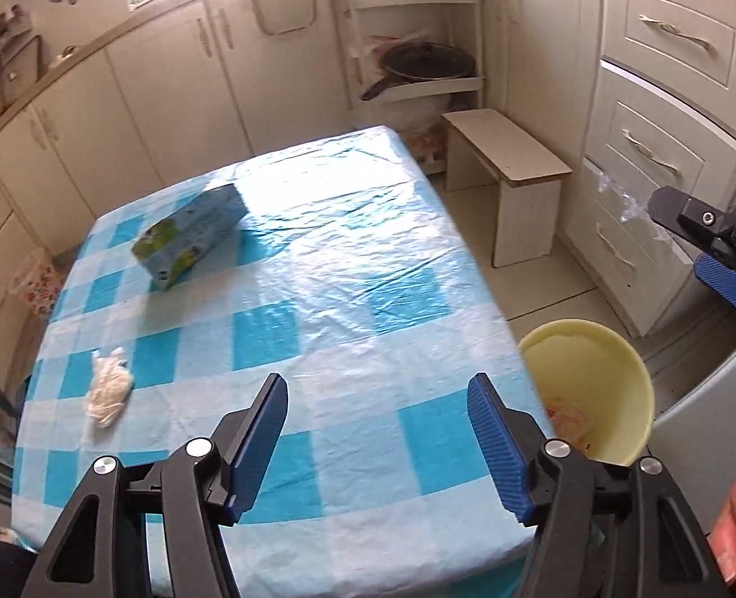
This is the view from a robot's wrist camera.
[request] In this picture, how far from the camera is pixel (319, 247)? I need it in cm.
[reply] 30.8 centimetres
[request] From the camera's point of view, is the blue-checked table near (354, 286) or the pan near (422, 67) farther away?
[reply] the pan
[request] Range to pixel (353, 540)? I need it in cm.
[reply] 15.3 centimetres
[request] Say which is more distant from the camera: the crumpled white wad near (108, 395) or the small white stool near (512, 174).
[reply] the small white stool
[request] Of the two, the light-blue carton near (189, 240) and the yellow trash bin near (609, 369), which is closest to the camera?
[reply] the light-blue carton
